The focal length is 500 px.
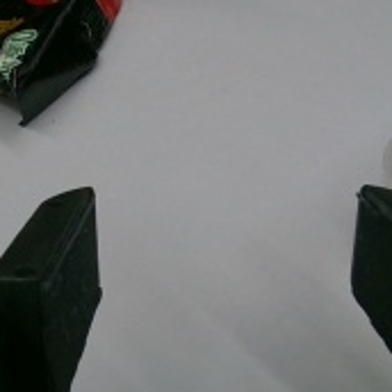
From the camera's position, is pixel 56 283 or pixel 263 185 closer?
pixel 56 283

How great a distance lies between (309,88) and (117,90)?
4.16 inches

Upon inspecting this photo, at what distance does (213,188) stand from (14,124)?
0.108 m

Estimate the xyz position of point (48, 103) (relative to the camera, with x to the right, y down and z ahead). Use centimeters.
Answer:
(-7.7, -4.8, 25.7)

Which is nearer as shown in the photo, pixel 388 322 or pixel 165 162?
pixel 388 322

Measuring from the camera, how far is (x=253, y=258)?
19.9 cm

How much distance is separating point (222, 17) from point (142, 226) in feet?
0.585

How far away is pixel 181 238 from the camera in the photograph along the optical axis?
205mm

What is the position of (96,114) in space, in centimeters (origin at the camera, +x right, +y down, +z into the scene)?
(-5.2, -4.2, 25.5)

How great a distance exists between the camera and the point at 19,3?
304mm

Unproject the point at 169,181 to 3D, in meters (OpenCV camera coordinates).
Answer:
(-0.012, -0.007, 0.226)

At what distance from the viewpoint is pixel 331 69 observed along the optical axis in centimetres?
28.7

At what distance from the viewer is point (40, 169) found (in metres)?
0.228

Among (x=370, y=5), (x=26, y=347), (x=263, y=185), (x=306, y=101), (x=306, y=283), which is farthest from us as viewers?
(x=370, y=5)

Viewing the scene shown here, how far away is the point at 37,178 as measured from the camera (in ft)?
0.735

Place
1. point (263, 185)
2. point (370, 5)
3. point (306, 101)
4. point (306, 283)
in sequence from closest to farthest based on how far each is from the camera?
point (306, 283) → point (263, 185) → point (306, 101) → point (370, 5)

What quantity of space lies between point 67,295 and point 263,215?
145 millimetres

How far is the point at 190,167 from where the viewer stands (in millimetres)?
232

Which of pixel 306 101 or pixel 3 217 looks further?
pixel 306 101

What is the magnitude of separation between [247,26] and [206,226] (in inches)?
6.50

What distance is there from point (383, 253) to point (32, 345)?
2.43 inches

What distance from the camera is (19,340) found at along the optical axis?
0.070 meters

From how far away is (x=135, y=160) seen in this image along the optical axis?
9.19 inches
